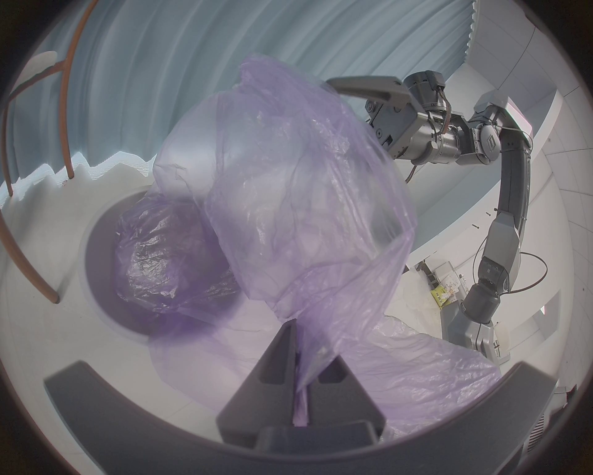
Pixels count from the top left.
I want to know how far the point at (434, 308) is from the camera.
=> 5.1 feet
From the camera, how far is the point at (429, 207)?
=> 5.6 feet
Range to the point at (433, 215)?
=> 4.6 feet
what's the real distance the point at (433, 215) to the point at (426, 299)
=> 3.5 feet
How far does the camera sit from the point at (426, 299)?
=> 5.2 feet
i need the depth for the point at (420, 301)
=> 5.0 feet
